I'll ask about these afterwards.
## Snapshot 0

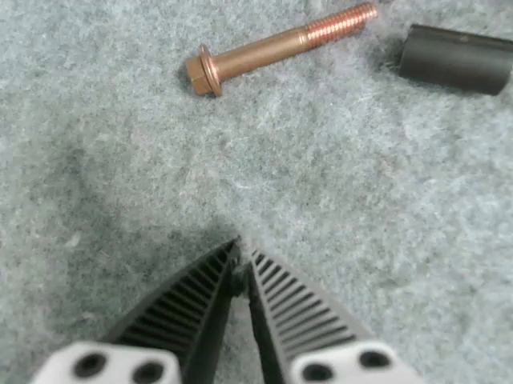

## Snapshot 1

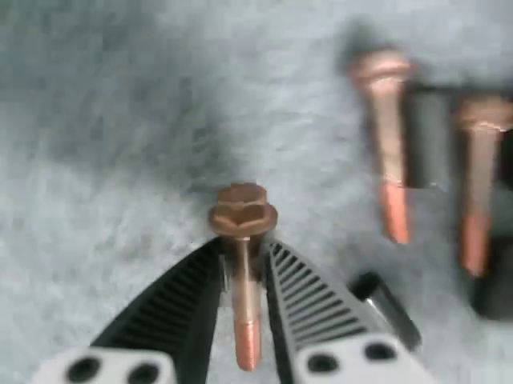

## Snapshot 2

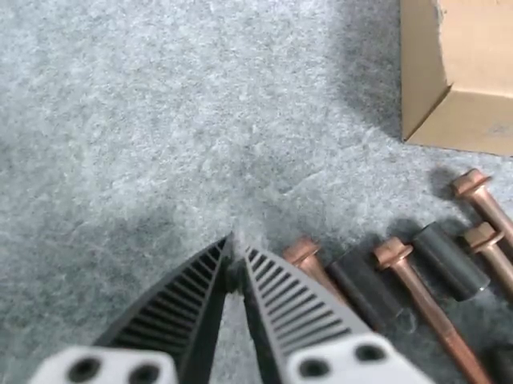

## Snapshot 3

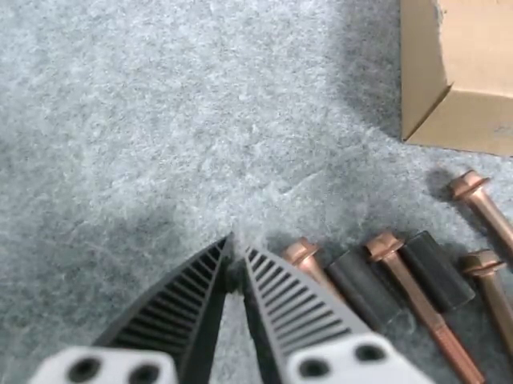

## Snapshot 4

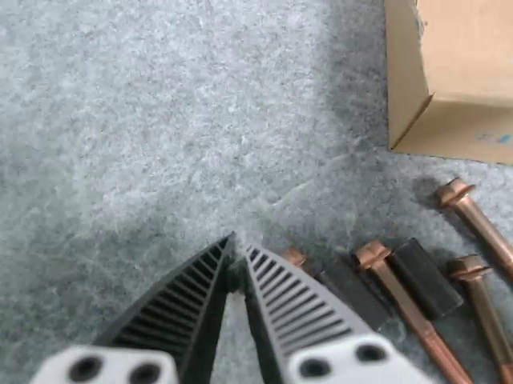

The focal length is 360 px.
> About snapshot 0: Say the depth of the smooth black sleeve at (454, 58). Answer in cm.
About 11.1 cm
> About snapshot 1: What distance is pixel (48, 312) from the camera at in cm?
About 14.7 cm
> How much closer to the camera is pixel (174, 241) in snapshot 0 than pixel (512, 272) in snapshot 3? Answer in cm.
3.1 cm
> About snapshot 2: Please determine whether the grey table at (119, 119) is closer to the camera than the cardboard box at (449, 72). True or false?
False
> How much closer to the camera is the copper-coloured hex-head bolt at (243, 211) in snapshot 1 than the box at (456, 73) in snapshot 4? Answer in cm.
10.0 cm
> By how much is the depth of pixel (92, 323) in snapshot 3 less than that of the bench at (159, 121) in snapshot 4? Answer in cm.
4.1 cm
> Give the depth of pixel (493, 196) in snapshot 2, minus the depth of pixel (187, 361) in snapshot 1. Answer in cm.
10.4 cm
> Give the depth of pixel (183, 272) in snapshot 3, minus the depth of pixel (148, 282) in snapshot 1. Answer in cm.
-3.7 cm
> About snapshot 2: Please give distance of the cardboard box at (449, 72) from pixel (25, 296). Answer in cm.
About 20.8 cm
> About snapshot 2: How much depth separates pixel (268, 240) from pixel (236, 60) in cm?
About 3.7 cm
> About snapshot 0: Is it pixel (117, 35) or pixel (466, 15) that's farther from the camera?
Pixel (117, 35)
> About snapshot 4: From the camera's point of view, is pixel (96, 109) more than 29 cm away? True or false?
False
